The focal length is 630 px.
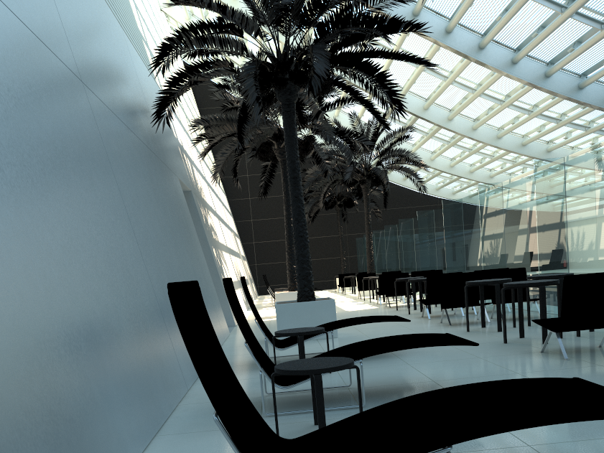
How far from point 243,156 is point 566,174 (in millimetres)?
26557

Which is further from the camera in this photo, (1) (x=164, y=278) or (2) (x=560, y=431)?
(1) (x=164, y=278)

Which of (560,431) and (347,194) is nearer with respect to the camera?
(560,431)

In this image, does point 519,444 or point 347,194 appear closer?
point 519,444

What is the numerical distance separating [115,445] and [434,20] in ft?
52.3

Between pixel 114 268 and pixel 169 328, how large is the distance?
160cm

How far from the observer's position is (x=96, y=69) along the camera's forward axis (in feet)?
25.3

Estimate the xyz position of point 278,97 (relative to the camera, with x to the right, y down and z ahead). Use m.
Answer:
(-0.40, -2.14, 11.16)

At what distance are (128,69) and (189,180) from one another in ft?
15.6

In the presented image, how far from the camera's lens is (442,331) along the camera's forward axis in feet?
32.7

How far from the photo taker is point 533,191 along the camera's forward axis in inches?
468

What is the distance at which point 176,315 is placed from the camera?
7.83 ft

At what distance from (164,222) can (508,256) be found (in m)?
7.68

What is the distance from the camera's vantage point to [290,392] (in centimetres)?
582

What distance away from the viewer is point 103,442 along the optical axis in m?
3.48

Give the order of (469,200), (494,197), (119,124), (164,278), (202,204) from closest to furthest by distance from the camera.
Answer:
(164,278), (119,124), (494,197), (469,200), (202,204)

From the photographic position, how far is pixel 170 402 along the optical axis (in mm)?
5447

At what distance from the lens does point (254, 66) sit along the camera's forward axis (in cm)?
1004

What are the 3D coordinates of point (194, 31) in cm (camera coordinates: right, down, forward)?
(-174, -311, 1096)

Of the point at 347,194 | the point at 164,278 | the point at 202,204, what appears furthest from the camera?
the point at 347,194

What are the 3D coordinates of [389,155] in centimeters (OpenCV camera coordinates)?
(333, -263, 2467)

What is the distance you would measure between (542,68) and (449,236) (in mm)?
5187

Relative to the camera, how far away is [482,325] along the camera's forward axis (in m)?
9.98
